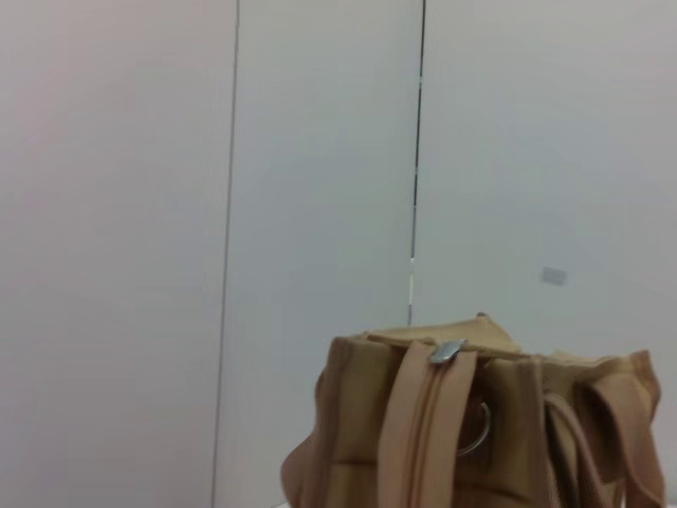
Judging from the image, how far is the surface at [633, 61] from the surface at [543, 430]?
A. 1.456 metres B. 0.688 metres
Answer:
B.
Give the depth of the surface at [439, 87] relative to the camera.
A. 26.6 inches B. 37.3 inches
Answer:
B.
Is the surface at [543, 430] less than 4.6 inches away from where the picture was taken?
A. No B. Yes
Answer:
A.
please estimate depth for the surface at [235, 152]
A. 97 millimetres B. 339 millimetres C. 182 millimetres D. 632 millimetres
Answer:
D.
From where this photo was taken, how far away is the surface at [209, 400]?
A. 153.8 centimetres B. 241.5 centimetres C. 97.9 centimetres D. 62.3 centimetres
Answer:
D.
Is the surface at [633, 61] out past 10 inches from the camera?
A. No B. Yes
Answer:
B.
